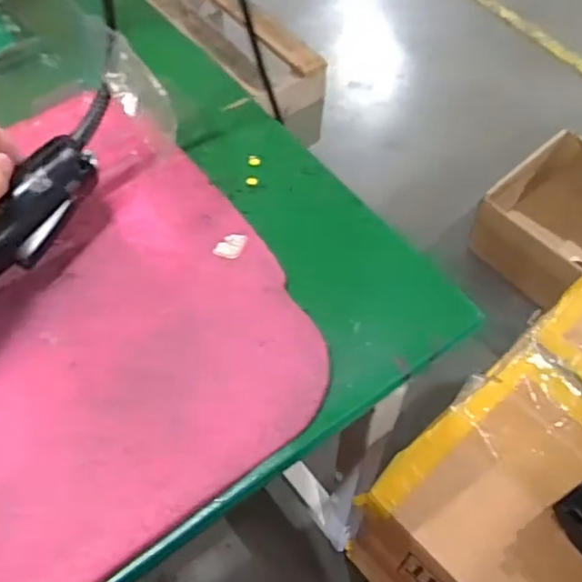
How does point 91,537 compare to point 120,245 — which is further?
point 120,245

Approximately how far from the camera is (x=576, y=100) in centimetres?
174.8

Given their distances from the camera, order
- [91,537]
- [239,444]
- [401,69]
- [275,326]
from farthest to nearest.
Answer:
1. [401,69]
2. [275,326]
3. [239,444]
4. [91,537]

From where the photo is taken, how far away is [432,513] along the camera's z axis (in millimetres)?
575

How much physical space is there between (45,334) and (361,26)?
2107 mm

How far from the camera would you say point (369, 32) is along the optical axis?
87.73 inches

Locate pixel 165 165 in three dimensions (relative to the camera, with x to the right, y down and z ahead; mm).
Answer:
(-90, -89, 477)

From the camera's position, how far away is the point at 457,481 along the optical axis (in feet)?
1.95

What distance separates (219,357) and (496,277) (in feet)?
3.52

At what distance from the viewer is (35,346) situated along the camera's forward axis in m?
0.39

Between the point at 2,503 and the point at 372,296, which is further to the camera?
the point at 372,296

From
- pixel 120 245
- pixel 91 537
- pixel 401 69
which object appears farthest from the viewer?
pixel 401 69

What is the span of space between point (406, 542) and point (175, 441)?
322mm

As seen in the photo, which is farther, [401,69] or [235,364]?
[401,69]

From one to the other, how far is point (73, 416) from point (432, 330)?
0.751 ft

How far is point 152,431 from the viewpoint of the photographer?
364 mm

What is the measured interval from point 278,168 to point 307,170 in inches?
0.87

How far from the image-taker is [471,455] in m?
0.61

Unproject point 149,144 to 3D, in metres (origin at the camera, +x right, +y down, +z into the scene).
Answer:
(-0.102, -0.105, 0.484)

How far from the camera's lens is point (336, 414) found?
0.38 meters

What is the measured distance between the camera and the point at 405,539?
57.6cm

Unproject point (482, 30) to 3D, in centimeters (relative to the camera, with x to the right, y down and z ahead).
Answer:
(54.3, -72.4, 185.4)

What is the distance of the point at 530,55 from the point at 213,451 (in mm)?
1739
